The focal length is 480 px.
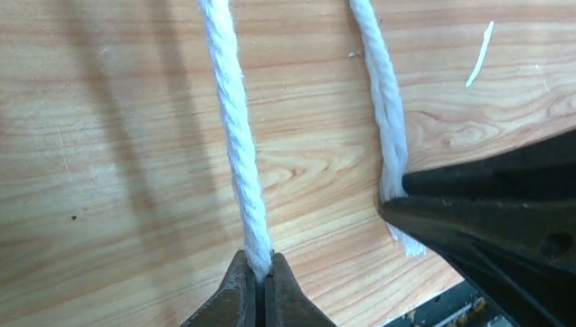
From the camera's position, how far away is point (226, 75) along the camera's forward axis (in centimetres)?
11.7

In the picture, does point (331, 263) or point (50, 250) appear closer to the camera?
point (50, 250)

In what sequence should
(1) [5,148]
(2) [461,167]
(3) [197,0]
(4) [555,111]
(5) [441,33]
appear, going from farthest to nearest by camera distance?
(4) [555,111]
(5) [441,33]
(2) [461,167]
(3) [197,0]
(1) [5,148]

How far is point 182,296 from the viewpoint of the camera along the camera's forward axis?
0.150 meters

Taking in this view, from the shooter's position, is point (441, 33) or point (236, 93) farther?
point (441, 33)

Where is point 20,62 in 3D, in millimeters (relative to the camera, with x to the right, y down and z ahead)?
(-65, -25, 117)

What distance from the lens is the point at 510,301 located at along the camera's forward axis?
0.573 feet

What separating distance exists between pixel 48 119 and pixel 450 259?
0.486 ft

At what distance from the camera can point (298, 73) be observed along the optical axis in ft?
0.553

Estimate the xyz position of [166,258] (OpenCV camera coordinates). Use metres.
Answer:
(-0.038, 0.029, 0.145)

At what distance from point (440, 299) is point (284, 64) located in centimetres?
18.0

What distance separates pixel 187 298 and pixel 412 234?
0.300 feet

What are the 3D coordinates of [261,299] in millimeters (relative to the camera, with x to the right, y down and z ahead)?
(-6, 30, 104)

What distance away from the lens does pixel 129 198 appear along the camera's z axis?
136mm

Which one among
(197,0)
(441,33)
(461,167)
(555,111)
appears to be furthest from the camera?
(555,111)

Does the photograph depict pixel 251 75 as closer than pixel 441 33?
Yes

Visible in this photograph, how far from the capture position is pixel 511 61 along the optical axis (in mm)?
249

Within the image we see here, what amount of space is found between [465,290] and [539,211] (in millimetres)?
167

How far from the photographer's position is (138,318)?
14.1 cm

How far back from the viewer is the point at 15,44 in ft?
0.379

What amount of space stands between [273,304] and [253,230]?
0.022m

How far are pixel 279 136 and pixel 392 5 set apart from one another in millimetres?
72

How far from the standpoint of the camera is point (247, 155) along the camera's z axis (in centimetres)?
11.7
